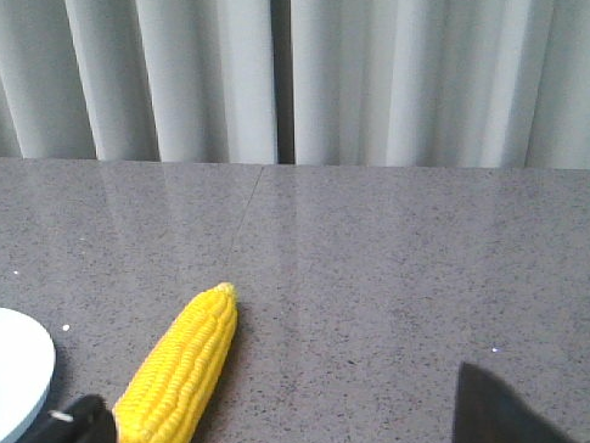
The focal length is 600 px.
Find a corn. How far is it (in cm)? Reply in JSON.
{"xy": [157, 411], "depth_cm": 34.6}
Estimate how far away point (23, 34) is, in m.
0.727
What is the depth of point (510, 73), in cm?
66.1
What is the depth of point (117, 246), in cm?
60.0
